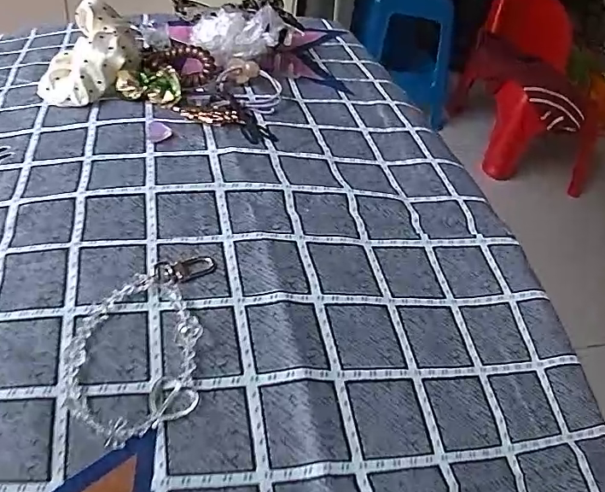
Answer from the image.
From the camera, how far is pixel <95, 364>? (Unit: centimeters) Roughly is fine. Say it as you would aloud.

twenty centimetres

What is the distance between the camera and pixel <332, 308>? (Unit: centimeters) Roughly is fine. Say it as you would aloud.

twenty-five centimetres

Tell me which of pixel <394, 116> and pixel <246, 149> is more distant from the lens.

pixel <394, 116>

How far is pixel <342, 389> from where the picture was taken? (Unit: centimeters) Roughly is fine. Say it as you would aloud.

twenty-two centimetres

How much further from the camera does pixel <599, 210> appear to be than pixel <111, 1>? (Unit: centimeters) Roughly is fine. Say it as you would aloud.

thirty-three centimetres

Could you tell me how far apart pixel <394, 116> and pixel <332, 308> really are? (Unit: centimeters) Roughly is fine. Say it as you would aloud.

twenty-two centimetres

From pixel <599, 210>, how far is pixel <95, 364>? (Unit: centimeters) Roughly is fine. Say it as you would aloud.

one hundred seventy-three centimetres

